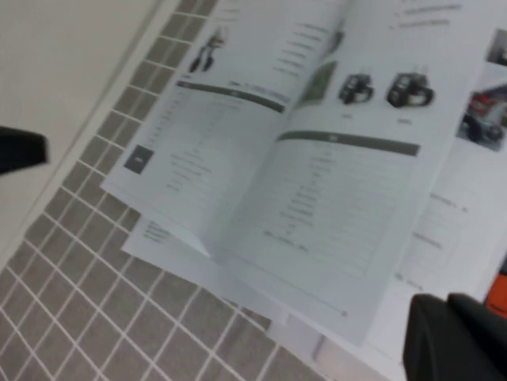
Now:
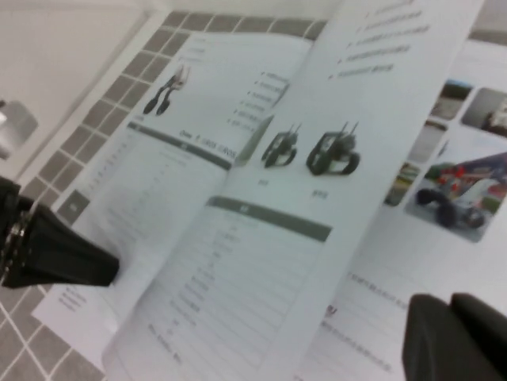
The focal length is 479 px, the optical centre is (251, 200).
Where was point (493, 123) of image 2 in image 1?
[504, 57]
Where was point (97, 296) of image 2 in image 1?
[179, 228]
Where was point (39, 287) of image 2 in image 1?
[121, 228]
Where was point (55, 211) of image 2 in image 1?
[122, 165]
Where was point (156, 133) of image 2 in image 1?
[206, 88]
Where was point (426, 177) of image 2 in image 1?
hidden
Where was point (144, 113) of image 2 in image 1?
[190, 71]
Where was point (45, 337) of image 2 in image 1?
[137, 265]
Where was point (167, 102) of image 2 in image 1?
[211, 60]
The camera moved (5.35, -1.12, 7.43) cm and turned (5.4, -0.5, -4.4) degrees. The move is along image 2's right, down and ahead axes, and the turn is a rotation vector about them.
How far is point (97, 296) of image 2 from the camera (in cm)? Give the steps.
Same point in image 1: (179, 228)
Lens distortion: small
Corrected for the turn = (179, 228) rotated by (-5.4, 0.5, 4.4) degrees = (179, 268)
Parallax in x = 179 - 97 = 82 px
Pixels from centre = 179 - 251 = -72 px
Depth = (focal length × move right - pixels from centre × move ahead) / parallax = (479 × 5.35 - (-72) × 7.43) / 82 = (2562.65 - (-534.96)) / 82 = 3097.61 / 82 = 37.8 cm
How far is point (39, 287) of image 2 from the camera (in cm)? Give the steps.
Same point in image 1: (121, 228)
Lens distortion: small
Corrected for the turn = (121, 228) rotated by (-5.4, 0.5, 4.4) degrees = (121, 264)
Parallax in x = 121 - 39 = 82 px
Pixels from centre = 121 - 251 = -130 px
Depth = (focal length × move right - pixels from centre × move ahead) / parallax = (479 × 5.35 - (-130) × 7.43) / 82 = (2562.65 - (-965.9)) / 82 = 3528.55 / 82 = 43.0 cm
